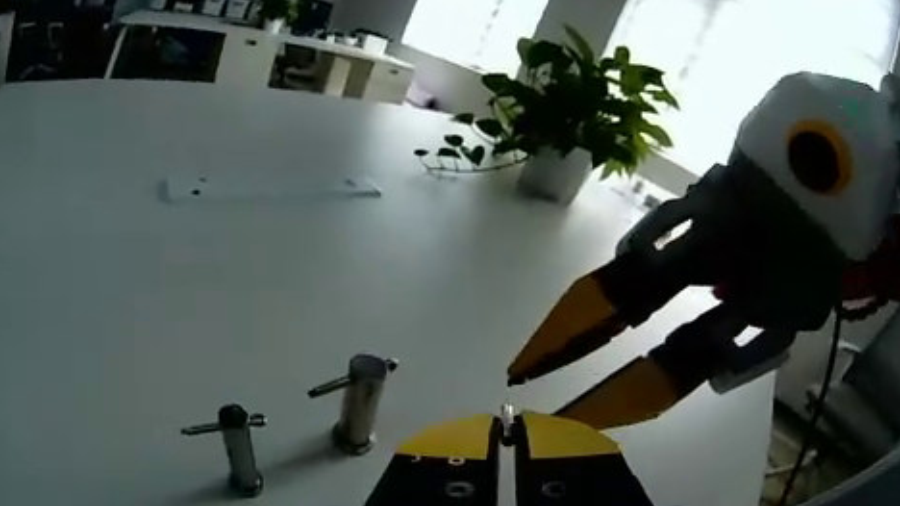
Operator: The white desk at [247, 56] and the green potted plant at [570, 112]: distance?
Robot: 242.3 centimetres.
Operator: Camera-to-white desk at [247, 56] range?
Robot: 210.5 centimetres.
